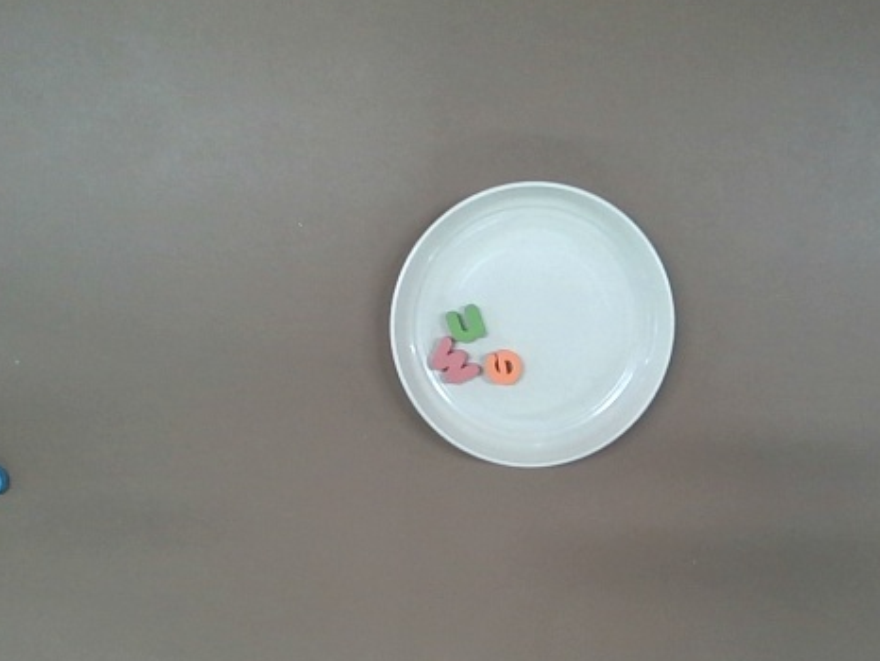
<question>Planning a pinch grasp on the plate at pixel [569, 286]: how wide is it? No need to be exact. Don't use digits.</question>
<answer>Twenty centimetres</answer>
<question>Say the depth of the plate at pixel [569, 286]. No need to be exact. Don't use digits.</question>
<answer>Fifty-two centimetres</answer>
